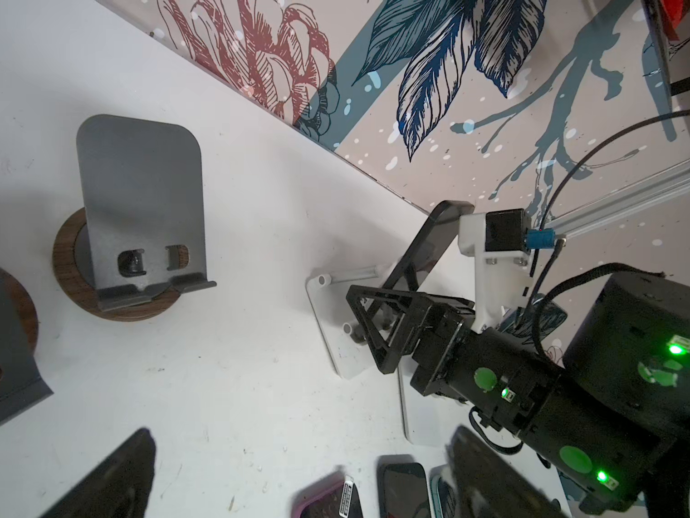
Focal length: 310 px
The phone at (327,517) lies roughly 22 cm from the fingertips.
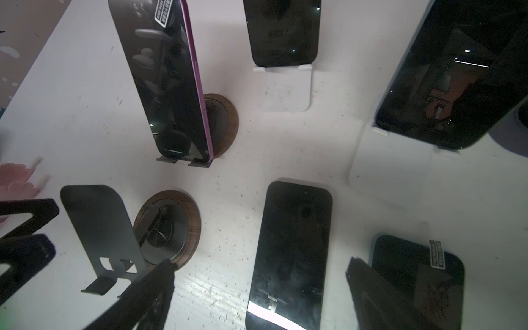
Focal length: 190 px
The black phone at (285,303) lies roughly 12 cm from the fingertips.
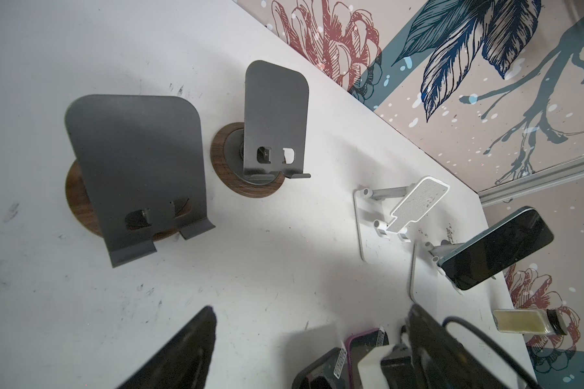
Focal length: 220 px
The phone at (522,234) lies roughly 37 cm from the fingertips.
